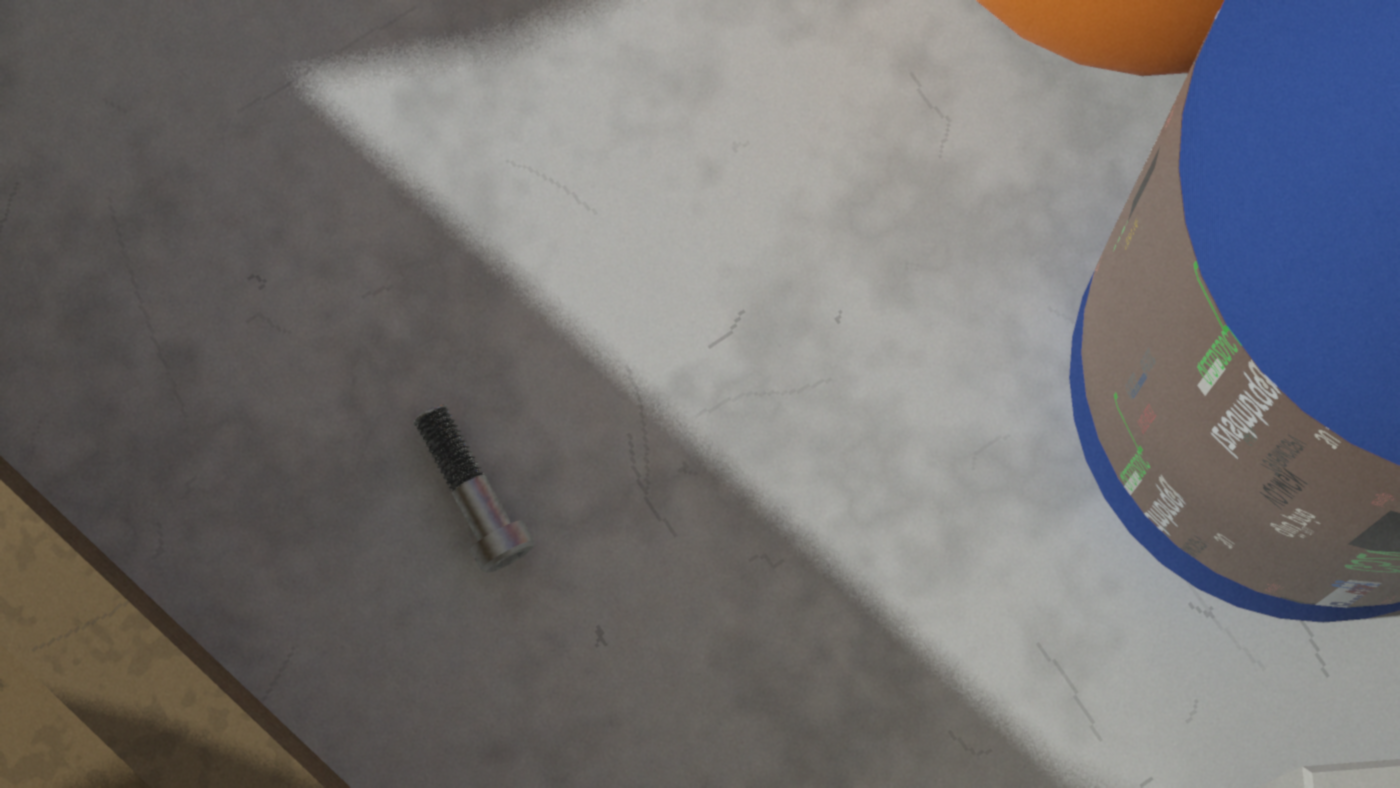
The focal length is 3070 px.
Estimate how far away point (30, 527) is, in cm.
32.0
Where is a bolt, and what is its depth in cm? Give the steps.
Pixel: (473, 493)
Opposite edges: (428, 409), (511, 562)
Span in the image = sqrt((511 - 428)**2 + (562 - 409)**2) = 174 px
True span ~ 2.3 cm
Depth = focal length * true span / span in the image = 3070 * 2.3 / 174 = 40.6 cm
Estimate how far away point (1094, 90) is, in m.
0.407
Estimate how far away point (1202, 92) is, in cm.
29.0
